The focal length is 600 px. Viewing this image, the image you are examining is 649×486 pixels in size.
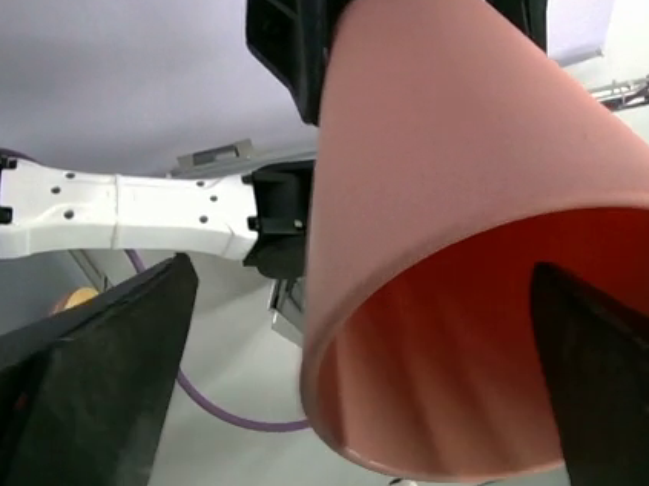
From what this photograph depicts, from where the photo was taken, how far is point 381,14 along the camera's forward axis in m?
0.167

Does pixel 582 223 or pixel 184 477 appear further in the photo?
pixel 184 477

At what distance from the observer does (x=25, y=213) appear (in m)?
0.450

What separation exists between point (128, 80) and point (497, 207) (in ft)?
2.381

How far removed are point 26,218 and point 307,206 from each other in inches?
8.69

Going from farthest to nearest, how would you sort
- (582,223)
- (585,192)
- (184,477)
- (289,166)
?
(184,477)
(289,166)
(582,223)
(585,192)

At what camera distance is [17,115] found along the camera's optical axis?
749mm

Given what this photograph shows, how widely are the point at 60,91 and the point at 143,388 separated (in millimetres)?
700

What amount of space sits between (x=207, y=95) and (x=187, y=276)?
65.4 cm

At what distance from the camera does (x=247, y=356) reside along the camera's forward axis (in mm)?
1148

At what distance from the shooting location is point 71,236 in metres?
0.471

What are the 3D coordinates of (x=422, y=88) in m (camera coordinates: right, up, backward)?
(0.020, 0.032, -0.121)

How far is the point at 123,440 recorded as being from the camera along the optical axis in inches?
4.61

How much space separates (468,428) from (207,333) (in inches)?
37.85

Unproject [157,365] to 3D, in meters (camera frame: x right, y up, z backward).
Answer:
(-0.035, -0.025, -0.131)

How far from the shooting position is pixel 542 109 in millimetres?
104

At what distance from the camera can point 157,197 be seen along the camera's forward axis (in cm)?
49.7

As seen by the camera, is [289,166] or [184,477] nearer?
[289,166]

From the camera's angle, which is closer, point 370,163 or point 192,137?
point 370,163

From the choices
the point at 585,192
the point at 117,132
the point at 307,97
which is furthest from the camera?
the point at 117,132

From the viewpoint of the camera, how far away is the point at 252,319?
1070 millimetres

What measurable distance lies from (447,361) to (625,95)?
828mm

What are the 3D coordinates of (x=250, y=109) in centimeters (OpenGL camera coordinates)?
(-9.5, 17.5, -78.8)
